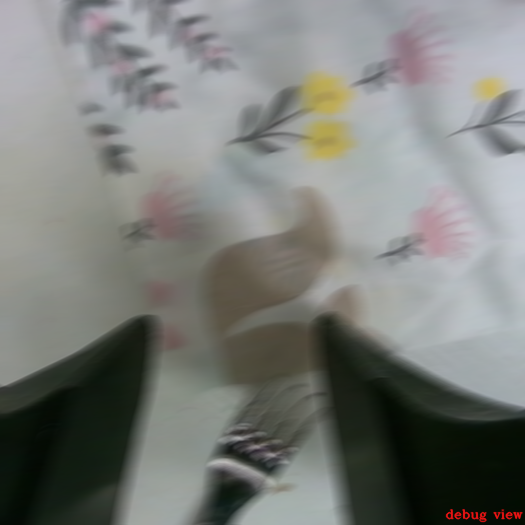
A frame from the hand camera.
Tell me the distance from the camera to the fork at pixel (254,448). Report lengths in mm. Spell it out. One hundred sixty-seven millimetres.
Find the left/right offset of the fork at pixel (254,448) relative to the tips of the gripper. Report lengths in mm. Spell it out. Right by seven millimetres.
